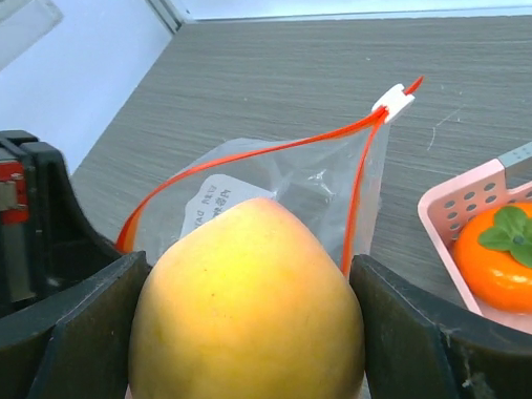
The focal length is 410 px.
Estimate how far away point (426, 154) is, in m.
0.41
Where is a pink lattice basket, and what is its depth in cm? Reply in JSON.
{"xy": [476, 190], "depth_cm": 29.1}
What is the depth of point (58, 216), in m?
0.16
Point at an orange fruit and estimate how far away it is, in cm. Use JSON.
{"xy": [512, 287], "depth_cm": 26.6}
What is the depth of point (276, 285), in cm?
10.5
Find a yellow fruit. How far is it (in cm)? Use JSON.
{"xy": [246, 360], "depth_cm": 9.5}
